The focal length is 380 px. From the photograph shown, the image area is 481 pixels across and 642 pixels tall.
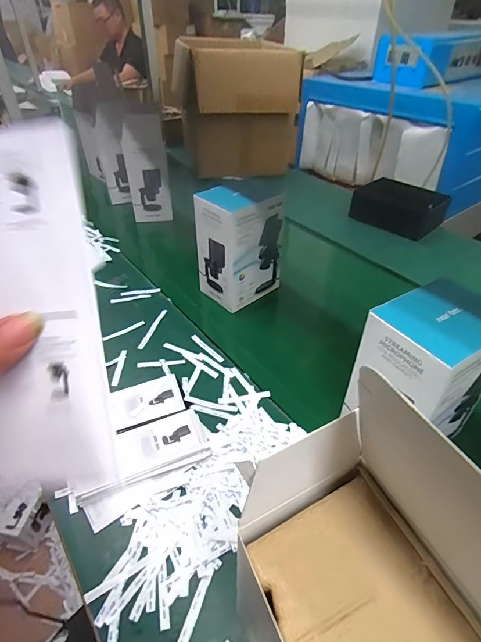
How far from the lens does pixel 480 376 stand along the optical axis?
46.1cm

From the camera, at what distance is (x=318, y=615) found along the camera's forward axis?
234 mm

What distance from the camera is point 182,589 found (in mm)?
429

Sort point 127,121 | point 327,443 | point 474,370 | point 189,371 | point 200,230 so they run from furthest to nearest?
point 127,121
point 200,230
point 189,371
point 474,370
point 327,443

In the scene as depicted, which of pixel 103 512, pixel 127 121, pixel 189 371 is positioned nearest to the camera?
pixel 103 512

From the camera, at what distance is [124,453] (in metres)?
0.549

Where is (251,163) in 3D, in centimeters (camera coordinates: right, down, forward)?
(4.8, -66.5, 158.9)

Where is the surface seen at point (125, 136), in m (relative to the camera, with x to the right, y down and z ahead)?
(-0.341, -0.547, 1.116)

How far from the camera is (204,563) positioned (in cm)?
44.8

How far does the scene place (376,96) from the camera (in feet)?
5.282

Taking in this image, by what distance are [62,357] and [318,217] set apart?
122.5cm

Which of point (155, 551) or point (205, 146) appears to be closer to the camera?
point (155, 551)

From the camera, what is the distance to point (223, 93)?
129.6cm

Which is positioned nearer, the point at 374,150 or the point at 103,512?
the point at 103,512

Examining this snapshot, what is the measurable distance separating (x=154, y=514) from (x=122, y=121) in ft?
3.309

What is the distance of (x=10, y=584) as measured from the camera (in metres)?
1.090

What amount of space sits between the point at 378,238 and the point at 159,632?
112.9cm

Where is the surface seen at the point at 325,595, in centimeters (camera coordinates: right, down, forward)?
(5.5, 17.7, 24.2)

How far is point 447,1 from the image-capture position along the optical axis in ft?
6.906

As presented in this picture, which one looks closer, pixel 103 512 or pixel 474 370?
pixel 474 370

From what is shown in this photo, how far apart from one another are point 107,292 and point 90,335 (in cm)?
73.8

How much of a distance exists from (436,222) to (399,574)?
3.685 ft

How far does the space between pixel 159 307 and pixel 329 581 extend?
66.2 centimetres
